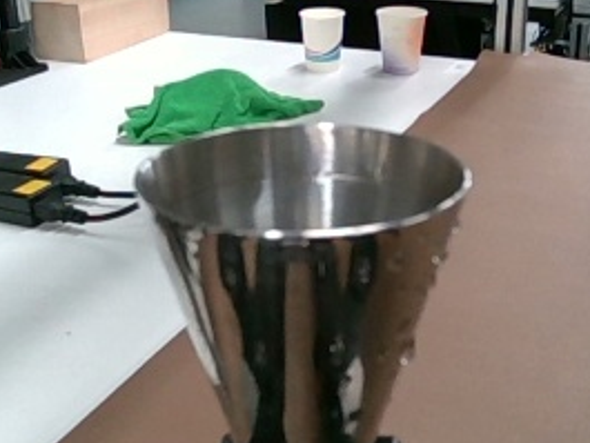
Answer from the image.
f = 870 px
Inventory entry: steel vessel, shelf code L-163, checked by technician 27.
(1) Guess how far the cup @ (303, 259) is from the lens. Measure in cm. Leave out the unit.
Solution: 10.6
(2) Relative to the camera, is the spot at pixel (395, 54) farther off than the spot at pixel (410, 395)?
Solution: Yes.
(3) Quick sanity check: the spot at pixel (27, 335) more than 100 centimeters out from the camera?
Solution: No.
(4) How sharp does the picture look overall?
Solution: Slightly soft and grainy
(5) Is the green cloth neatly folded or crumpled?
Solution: Crumpled
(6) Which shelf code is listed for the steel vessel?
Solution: L-163
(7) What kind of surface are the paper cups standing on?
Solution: They are standing on a white tabletop.
